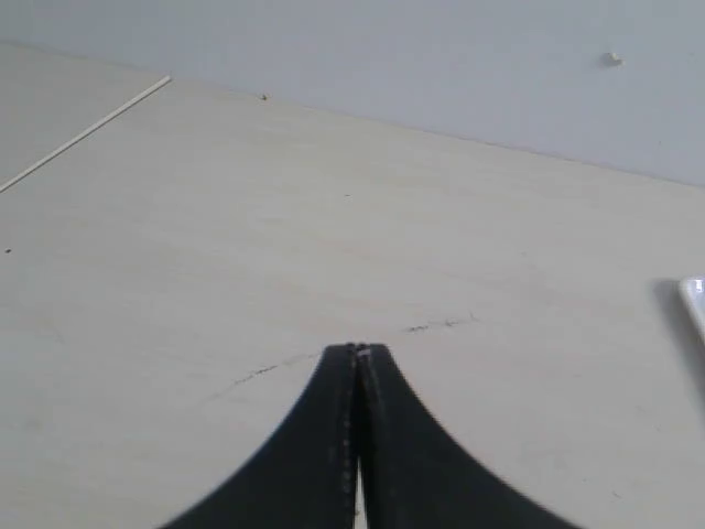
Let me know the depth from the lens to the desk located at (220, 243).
17.0 inches

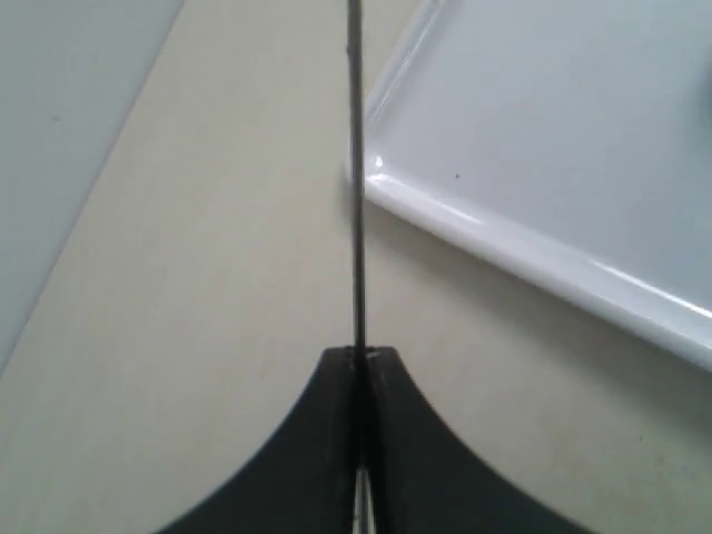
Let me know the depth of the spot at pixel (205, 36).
14.6 inches

